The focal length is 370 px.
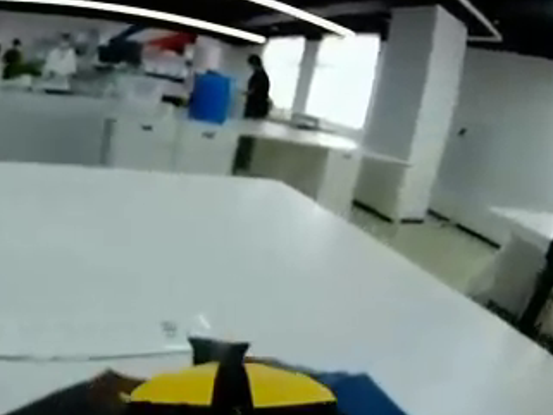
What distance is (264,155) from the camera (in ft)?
11.504

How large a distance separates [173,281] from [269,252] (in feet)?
0.605

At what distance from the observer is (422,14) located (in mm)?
3708

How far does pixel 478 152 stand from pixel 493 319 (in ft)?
14.836

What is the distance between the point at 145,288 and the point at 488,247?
4.637 metres

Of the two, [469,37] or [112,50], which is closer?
[469,37]

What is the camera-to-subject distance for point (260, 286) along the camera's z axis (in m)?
0.443

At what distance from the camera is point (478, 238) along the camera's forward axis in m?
4.273

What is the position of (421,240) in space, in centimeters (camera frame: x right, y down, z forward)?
(154.2, 33.7, 366.8)

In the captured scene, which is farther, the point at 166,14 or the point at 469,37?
the point at 166,14

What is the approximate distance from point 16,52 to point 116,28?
5.834 ft

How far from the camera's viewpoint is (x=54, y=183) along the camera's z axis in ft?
1.995

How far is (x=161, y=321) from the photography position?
327mm

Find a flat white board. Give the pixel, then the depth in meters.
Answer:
[50, 336], 0.254 meters

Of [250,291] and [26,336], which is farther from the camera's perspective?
[250,291]

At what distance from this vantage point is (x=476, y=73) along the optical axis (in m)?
4.249

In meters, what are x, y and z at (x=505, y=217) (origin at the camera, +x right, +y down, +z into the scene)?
(1.228, 0.050, 1.676)

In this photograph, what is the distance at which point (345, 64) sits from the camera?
550.1 cm
